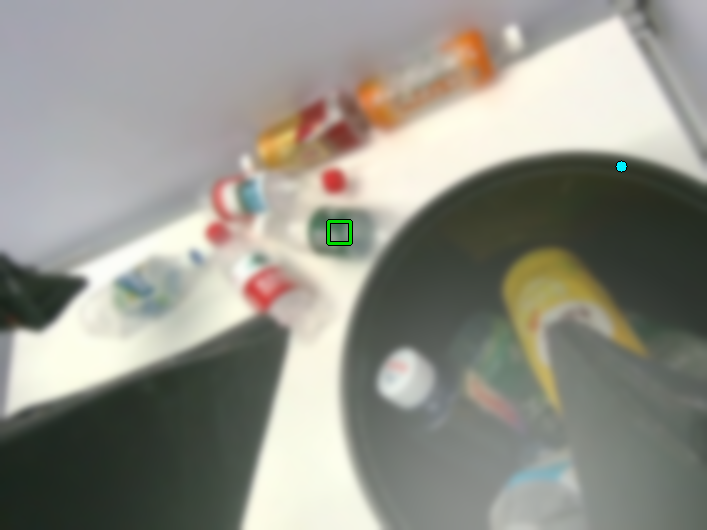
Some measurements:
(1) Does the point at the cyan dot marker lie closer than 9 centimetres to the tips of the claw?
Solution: no
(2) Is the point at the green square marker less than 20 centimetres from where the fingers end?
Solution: no
